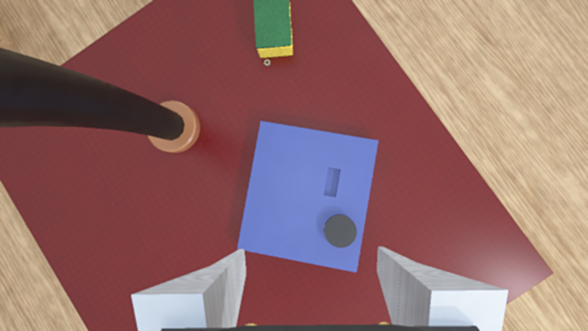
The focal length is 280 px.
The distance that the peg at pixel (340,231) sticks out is 13 millimetres.
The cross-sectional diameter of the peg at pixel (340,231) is 51 millimetres.
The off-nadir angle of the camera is 4°.
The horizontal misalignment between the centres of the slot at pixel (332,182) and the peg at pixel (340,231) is 79 millimetres.
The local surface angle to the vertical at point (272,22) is 90°.
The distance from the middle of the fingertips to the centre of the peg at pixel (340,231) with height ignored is 66 millimetres.
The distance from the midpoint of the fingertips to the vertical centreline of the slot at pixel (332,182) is 49 millimetres.
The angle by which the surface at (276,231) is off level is 0°.
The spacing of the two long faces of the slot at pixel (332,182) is 20 millimetres.
